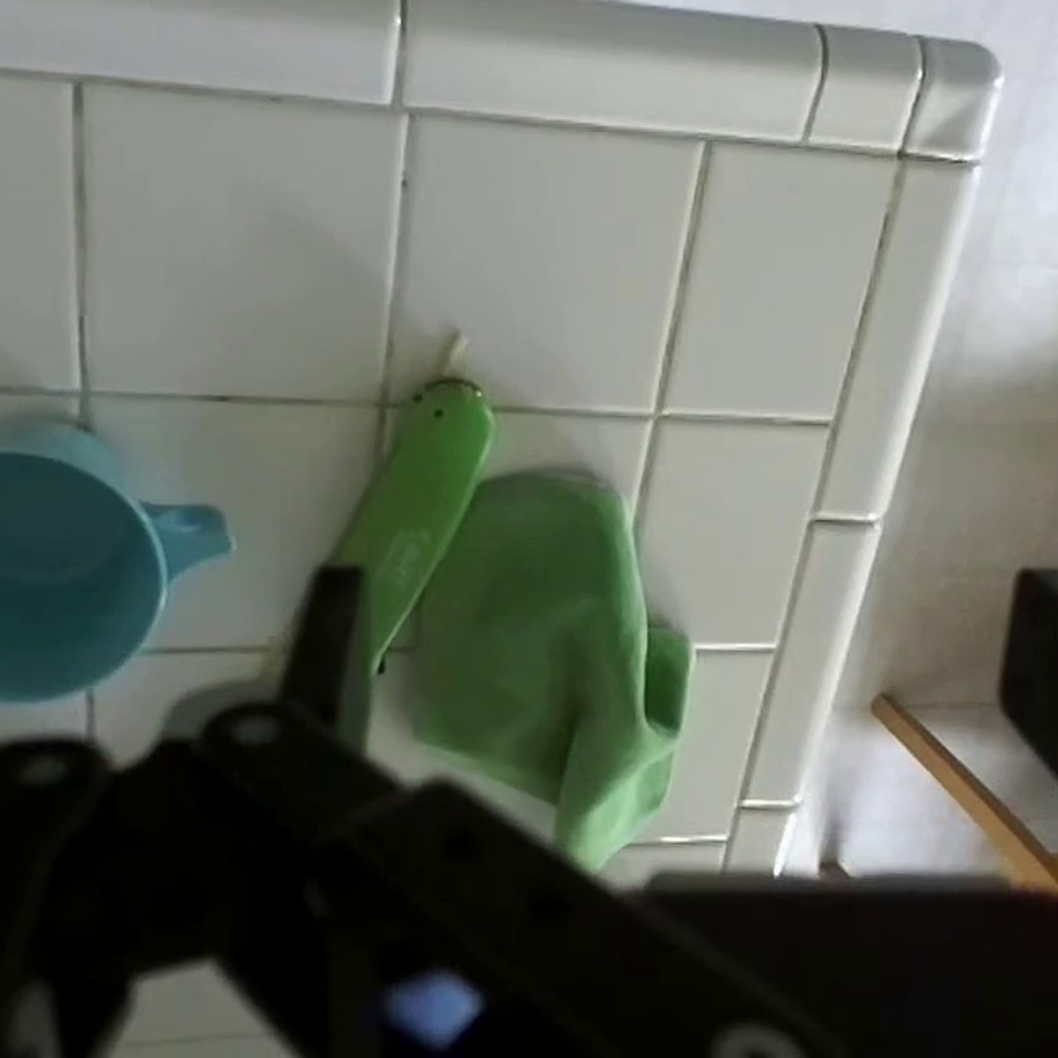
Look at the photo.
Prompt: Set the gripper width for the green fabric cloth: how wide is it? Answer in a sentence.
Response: The true width of the green fabric cloth is 4.6 inches.

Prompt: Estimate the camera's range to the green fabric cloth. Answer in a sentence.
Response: The depth of the green fabric cloth is 19.2 inches.

